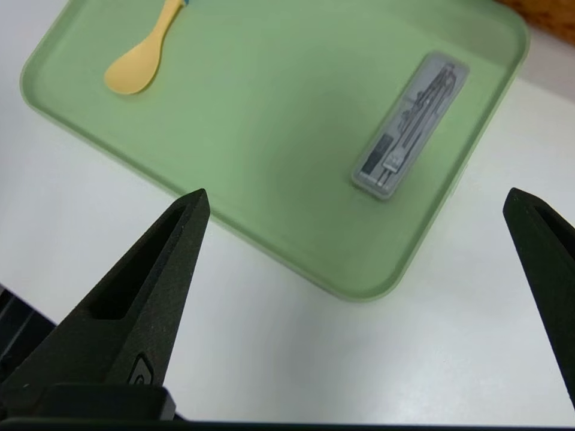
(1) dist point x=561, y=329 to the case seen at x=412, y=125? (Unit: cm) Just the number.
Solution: 24.1
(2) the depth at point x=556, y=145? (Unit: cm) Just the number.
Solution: 28.7
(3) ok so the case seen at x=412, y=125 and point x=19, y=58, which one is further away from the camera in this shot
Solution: point x=19, y=58
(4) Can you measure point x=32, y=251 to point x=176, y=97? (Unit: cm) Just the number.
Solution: 18.4
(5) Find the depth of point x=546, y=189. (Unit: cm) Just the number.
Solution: 28.3
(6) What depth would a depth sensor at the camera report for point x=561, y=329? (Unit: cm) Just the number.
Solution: 8.3
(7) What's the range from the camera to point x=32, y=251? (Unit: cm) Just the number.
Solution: 35.6
